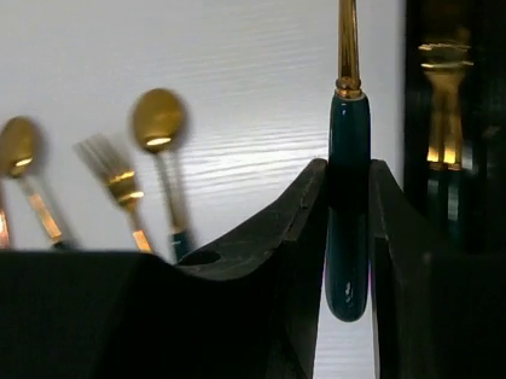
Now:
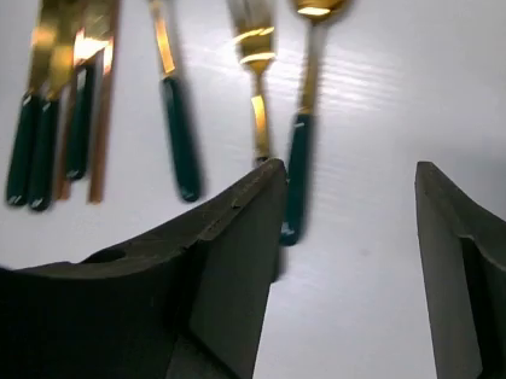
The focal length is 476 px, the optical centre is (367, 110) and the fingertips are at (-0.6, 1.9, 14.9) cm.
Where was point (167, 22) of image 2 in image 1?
[41, 194]
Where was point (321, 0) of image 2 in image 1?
[162, 131]
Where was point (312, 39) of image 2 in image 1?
[163, 165]
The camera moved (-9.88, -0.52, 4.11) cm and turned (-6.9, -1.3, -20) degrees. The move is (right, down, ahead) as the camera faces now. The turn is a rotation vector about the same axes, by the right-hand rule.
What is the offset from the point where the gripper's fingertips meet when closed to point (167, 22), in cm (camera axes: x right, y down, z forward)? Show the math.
Match in image 1: (41, 194)
Lens distortion: small
With the camera's turn undone = (41, 194) rotated by (6.9, 1.3, 20) degrees = (57, 24)
Parallax in x = 57 - 167 = -110 px
Pixels from centre = 57 - 367 = -310 px
Depth = (focal length · move right - pixels from centre · move ahead) / parallax = (476 · (-9.88) - (-310) · 4.11) / (-110) = (-4702.88 - (-1274.1)) / (-110) = -3428.78 / (-110) = 31.2 cm
Right of the camera = (x - centre x) · depth / focal length = (167 - 367) · 31.2 / 476 = -13.1 cm
Down from the camera = (y - centre y) · depth / focal length = (22 - 110) · 31.2 / 476 = -5.8 cm
Offset = (right, down, depth) - fingertips = (-13.1, -5.8, 31.2) - (-0.6, 1.9, 14.9) = (-12.5, -7.7, 16.3) cm
Between the fingers? no
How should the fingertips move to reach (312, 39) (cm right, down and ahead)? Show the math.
Match in image 1: (163, 165)
Lens distortion: small
With the camera's turn undone = (163, 165) rotated by (6.9, 1.3, 20) degrees = (178, 38)
Parallax in x = 178 - 312 = -134 px
Pixels from centre = 178 - 367 = -189 px
Depth = (focal length · move right - pixels from centre · move ahead) / parallax = (476 · (-9.88) - (-189) · 4.11) / (-134) = (-4702.88 - (-776.79)) / (-134) = -3926.09 / (-134) = 29.3 cm
Right of the camera = (x - centre x) · depth / focal length = (312 - 367) · 29.3 / 476 = -3.4 cm
Down from the camera = (y - centre y) · depth / focal length = (39 - 110) · 29.3 / 476 = -4.4 cm
Offset = (right, down, depth) - fingertips = (-3.4, -4.4, 29.3) - (-0.6, 1.9, 14.9) = (-2.8, -6.3, 14.4) cm
Between the fingers? no
